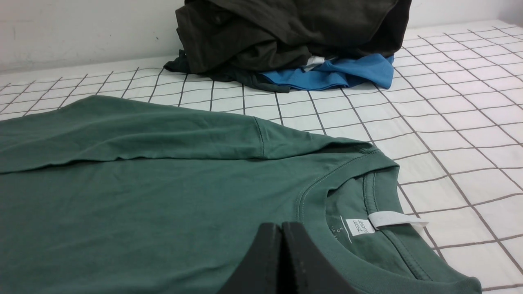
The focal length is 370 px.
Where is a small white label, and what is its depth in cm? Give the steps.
Position in the image: (360, 227)
Endpoints: (348, 227), (373, 227)
Span in pixels = 373 - 348 = 25 px
Actual span ≈ 2.1 cm
Distance from the camera = focal length · actual span / span in pixels = 370 · 2.1 / 25 = 31.1 cm
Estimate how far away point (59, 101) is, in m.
0.602
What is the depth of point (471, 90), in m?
0.517
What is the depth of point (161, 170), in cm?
41.7
